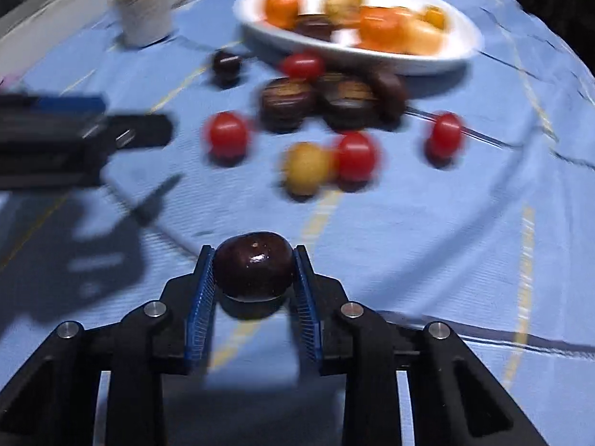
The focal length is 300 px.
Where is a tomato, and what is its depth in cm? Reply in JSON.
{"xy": [358, 154], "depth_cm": 14.8}
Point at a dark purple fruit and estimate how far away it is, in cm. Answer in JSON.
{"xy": [254, 267], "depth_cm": 10.0}
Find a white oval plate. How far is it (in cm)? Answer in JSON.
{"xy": [464, 37], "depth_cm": 22.2}
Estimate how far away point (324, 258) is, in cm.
14.0
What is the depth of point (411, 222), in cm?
14.4
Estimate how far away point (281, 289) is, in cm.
10.5
